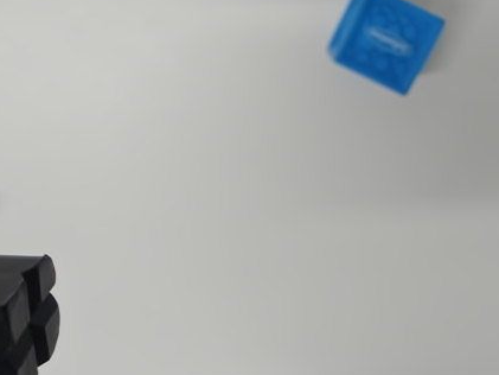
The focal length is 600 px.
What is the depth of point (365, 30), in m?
0.378
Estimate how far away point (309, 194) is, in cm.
45.3
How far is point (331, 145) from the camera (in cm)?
44.5
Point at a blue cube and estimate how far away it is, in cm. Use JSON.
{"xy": [385, 37], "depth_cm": 37.9}
